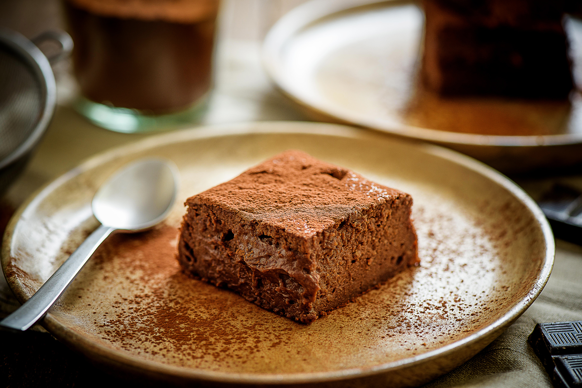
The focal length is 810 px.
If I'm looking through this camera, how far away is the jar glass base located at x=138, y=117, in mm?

340 mm.

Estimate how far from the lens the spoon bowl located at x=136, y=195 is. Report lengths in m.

0.276 m.

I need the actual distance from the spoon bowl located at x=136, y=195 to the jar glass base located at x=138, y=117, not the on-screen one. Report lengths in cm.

7.3 cm.

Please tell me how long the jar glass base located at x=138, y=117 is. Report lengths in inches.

2.1 in.

